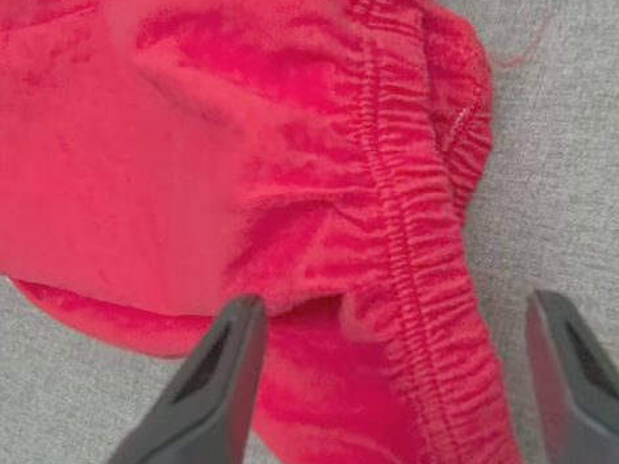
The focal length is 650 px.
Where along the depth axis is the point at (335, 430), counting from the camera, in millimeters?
The point at (335, 430) has a depth from the camera of 128 millimeters.
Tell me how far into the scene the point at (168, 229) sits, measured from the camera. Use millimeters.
The point at (168, 229) is at a depth of 165 millimeters.
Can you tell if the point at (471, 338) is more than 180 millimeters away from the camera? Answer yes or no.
No.
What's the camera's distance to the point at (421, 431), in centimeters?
The point at (421, 431) lies at roughly 12.0 centimeters from the camera.
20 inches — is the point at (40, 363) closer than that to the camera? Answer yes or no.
Yes.
